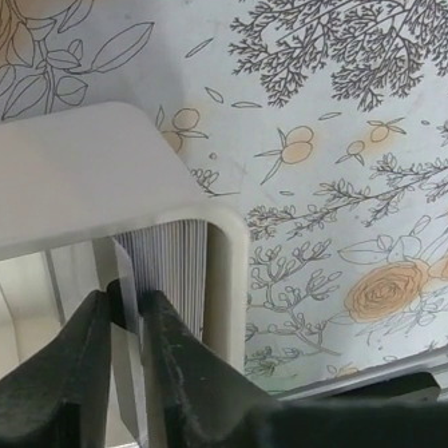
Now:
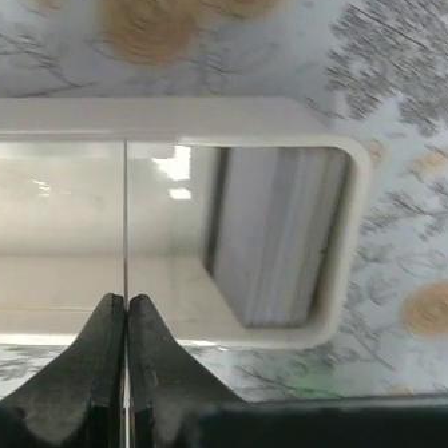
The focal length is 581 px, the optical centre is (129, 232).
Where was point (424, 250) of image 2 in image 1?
[369, 237]
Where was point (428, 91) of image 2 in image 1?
[368, 53]
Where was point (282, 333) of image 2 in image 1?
hidden
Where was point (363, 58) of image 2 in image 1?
[278, 22]
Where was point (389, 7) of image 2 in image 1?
out of view
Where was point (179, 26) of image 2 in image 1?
out of view
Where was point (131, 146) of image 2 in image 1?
out of view
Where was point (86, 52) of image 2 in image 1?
out of view
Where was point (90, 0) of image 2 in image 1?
out of view
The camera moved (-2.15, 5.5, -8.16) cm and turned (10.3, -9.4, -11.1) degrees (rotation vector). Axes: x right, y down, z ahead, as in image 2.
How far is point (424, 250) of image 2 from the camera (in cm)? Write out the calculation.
Same point in image 1: (369, 237)
Lens distortion: small
With the camera's turn undone = (369, 237) rotated by (-10.3, 9.4, 11.1) degrees = (481, 410)
Parallax in y = 410 - 250 = 160 px
Pixels from centre = 410 - 232 = 178 px
Depth = (focal length * move down - pixels from centre * move ahead) / parallax = (581 * 5.5 - 178 * (-8.16)) / 160 = (3195.5 - (-1452.48)) / 160 = 4647.98 / 160 = 29.0 cm
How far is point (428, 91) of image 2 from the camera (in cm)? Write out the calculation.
Same point in image 1: (368, 53)
Lens distortion: small
With the camera's turn undone = (368, 53) rotated by (-10.3, 9.4, 11.1) degrees = (501, 212)
Parallax in y = 212 - 91 = 121 px
Pixels from centre = 212 - 232 = -20 px
Depth = (focal length * move down - pixels from centre * move ahead) / parallax = (581 * 5.5 - (-20) * (-8.16)) / 121 = (3195.5 - 163.2) / 121 = 3032.3 / 121 = 25.1 cm
